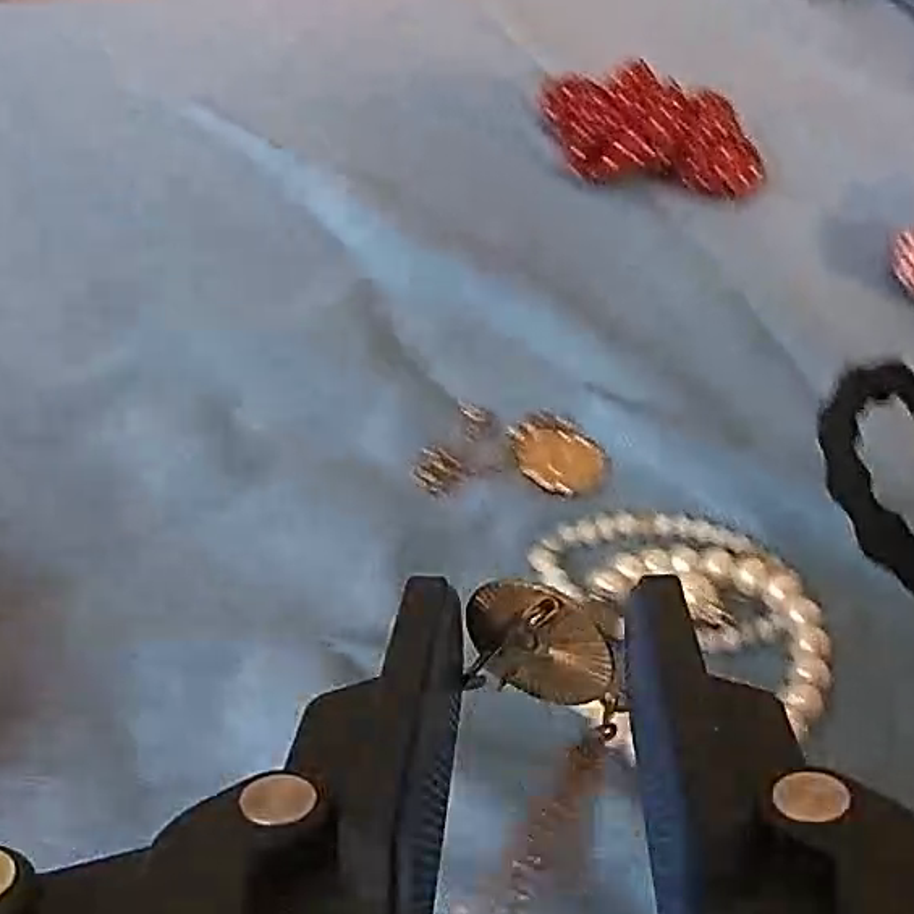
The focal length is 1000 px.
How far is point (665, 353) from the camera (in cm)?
33.6
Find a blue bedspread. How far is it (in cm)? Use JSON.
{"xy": [99, 316], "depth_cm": 29.5}
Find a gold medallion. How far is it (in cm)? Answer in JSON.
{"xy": [549, 447], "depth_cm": 29.0}
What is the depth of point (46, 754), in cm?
18.0
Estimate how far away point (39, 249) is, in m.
0.315
